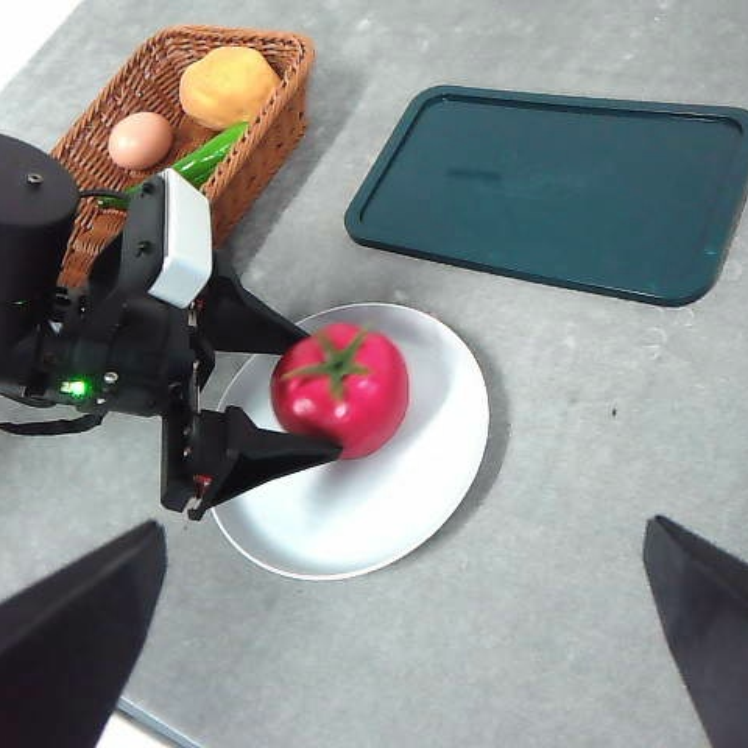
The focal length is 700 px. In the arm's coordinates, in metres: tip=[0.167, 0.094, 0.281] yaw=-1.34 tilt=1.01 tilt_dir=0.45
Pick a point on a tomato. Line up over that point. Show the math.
Tomato: at (342, 390)
Spot straight below the gripper: (589, 739)
Error right in the image ≈ -0.103 m
Error up in the image ≈ 0.167 m
Image right, in the arm's axes = (cos(yaw), sin(yaw)) = (cos(-1.34), sin(-1.34)) = (0.229, -0.973)
Image up, in the arm's axes = (-sin(yaw), cos(yaw)) = (0.973, 0.229)
Move = error right × image right + error up × image up = -0.103 × (0.229, -0.973) + 0.167 × (0.973, 0.229) = (0.139, 0.138) m
Target = tip + move = (0.167, 0.094) + (0.139, 0.138) = (0.306, 0.232) m
Length of the move = √(0.139² + 0.138²) = 0.196 m
Lined up to begin with (within 0.02 m)? 0.196 ≥ 0.02, so no
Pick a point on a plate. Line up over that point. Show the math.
Plate: at (440, 452)
Spot straight below the gripper: (589, 739)
Error right in the image ≈ -0.064 m
Error up in the image ≈ 0.153 m
Image right, in the arm's axes = (cos(yaw), sin(yaw)) = (cos(-1.34), sin(-1.34)) = (0.229, -0.973)
Image up, in the arm's axes = (-sin(yaw), cos(yaw)) = (0.973, 0.229)
Move = error right × image right + error up × image up = -0.064 × (0.229, -0.973) + 0.153 × (0.973, 0.229) = (0.134, 0.097) m
Target = tip + move = (0.167, 0.094) + (0.134, 0.097) = (0.301, 0.191) m
Length of the move = √(0.134² + 0.097²) = 0.165 m
Lined up to begin with (within 0.02 m)? 0.165 ≥ 0.02, so no
